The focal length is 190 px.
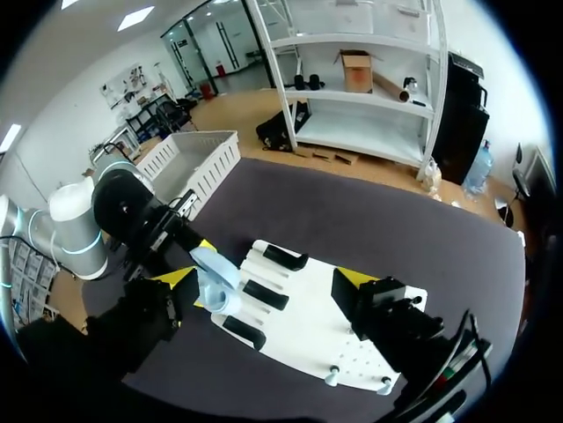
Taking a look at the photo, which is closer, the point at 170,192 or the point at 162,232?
the point at 162,232

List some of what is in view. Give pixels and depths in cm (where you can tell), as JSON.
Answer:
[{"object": "case", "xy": [216, 279]}, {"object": "box", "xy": [190, 157], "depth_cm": 57.0}, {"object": "board", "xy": [303, 338], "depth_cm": 19.9}]

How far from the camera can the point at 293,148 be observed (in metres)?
1.62

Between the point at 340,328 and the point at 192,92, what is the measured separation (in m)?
5.06

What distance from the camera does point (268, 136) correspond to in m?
1.65

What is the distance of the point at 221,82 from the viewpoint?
3536 mm

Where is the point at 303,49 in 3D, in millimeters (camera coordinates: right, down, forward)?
(281, -1354, 1179)

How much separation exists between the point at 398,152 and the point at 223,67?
3.83m

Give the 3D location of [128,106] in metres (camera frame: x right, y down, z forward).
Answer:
(-2.936, -2.056, 2.591)

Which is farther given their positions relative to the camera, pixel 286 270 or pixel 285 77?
pixel 285 77

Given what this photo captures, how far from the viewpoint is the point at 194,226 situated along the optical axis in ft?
1.24

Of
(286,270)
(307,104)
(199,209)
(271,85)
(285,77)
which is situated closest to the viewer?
(286,270)

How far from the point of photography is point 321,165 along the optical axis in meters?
1.45

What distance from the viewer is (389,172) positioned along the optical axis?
1226mm

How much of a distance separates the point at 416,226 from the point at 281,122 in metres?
1.66

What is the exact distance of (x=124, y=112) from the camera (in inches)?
101.05

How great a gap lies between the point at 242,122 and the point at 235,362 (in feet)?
8.56

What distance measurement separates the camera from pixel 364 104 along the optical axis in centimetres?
136.2
